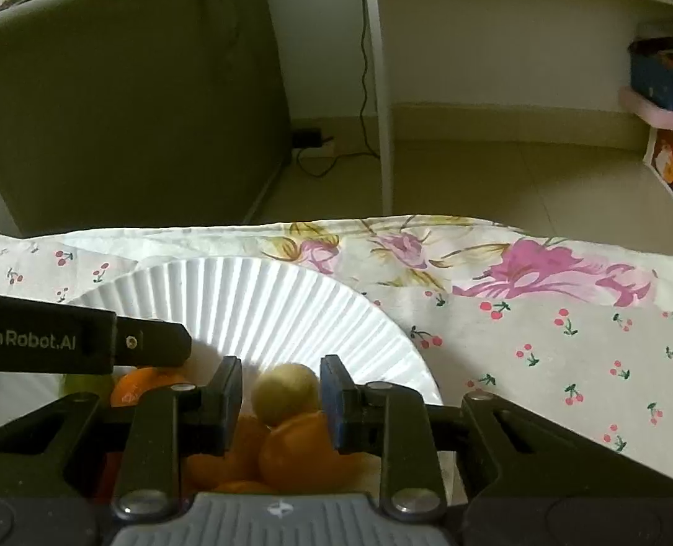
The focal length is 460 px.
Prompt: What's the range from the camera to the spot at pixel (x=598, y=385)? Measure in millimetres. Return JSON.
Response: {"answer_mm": 203}

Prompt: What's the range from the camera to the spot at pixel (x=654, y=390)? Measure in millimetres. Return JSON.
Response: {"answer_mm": 194}

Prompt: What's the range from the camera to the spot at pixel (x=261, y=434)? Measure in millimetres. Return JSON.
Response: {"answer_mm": 162}

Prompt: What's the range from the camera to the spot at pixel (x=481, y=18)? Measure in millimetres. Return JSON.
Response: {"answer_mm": 922}

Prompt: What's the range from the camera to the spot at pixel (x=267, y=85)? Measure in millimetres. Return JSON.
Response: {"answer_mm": 887}

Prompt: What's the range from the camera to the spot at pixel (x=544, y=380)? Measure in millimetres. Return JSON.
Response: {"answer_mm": 211}

